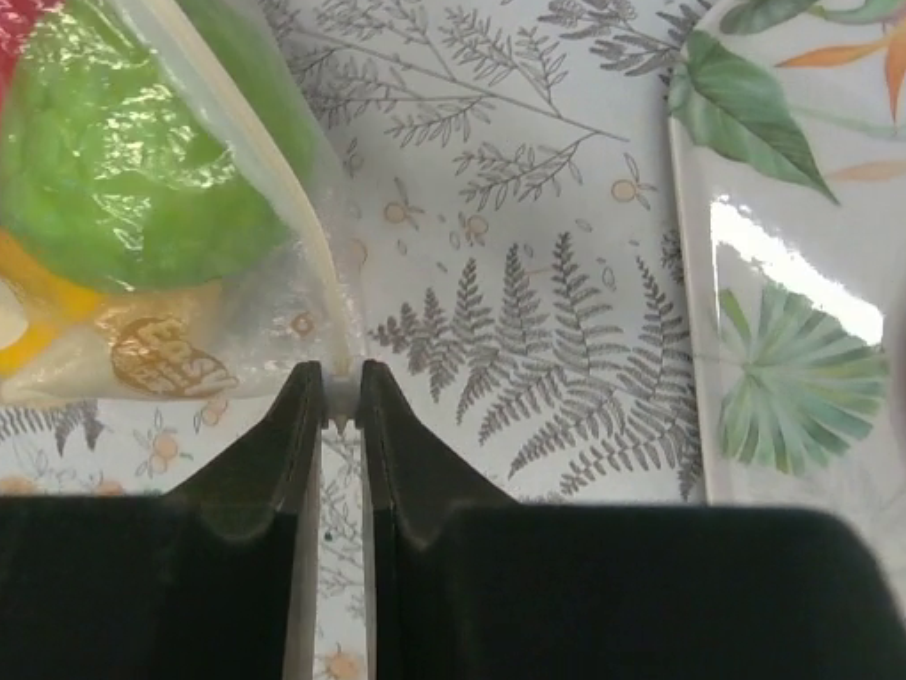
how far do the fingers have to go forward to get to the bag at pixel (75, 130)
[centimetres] 4.1 centimetres
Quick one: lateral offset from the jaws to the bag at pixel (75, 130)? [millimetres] left by 58 millimetres
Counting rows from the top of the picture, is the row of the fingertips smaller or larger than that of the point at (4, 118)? larger
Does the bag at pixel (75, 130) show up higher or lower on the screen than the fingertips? higher
